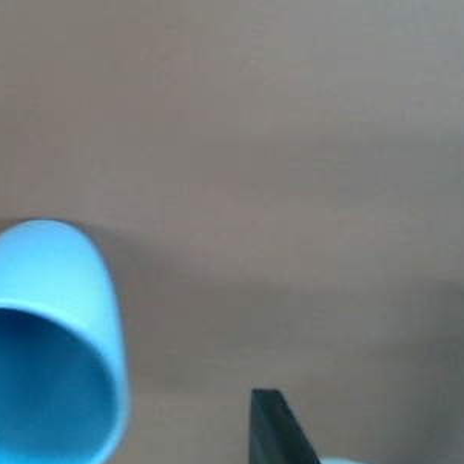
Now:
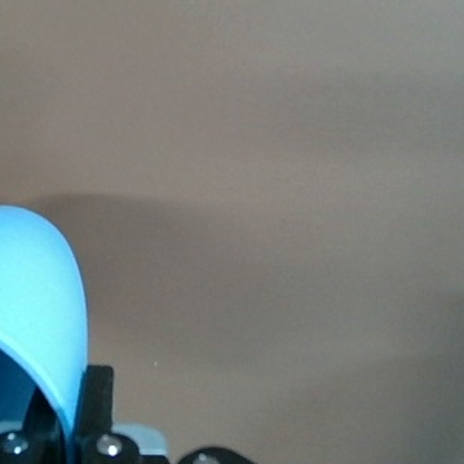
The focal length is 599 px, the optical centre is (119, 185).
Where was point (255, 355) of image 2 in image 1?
[266, 338]
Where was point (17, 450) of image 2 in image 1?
on the gripper
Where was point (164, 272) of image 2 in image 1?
[186, 260]
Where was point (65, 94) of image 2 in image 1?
[103, 99]
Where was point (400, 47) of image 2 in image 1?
[390, 60]
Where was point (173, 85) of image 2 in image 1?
[197, 92]
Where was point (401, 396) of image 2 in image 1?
[398, 377]
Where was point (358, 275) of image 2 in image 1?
[358, 262]
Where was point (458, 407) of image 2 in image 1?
[449, 387]
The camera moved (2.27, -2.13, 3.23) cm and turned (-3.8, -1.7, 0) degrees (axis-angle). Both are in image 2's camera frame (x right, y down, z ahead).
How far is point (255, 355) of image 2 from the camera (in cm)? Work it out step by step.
In image 1: (266, 338)
Lens distortion: small
Without the rotation = (266, 338) rotated by (3.8, 1.7, 0) degrees = (283, 297)
Disparity in y = 297 - 355 = -58 px
Pixels from centre = 297 - 185 = 112 px
Depth = (focal length · move down - pixels from centre · move ahead) / disparity = (599 · (-2.13) - 112 · 3.23) / (-58) = (-1275.87 - 361.76) / (-58) = -1637.63 / (-58) = 28.2 cm
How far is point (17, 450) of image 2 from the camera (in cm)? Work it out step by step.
In image 1: it moves with the camera, so can't triangulate
Depth ≈ 11.5 cm
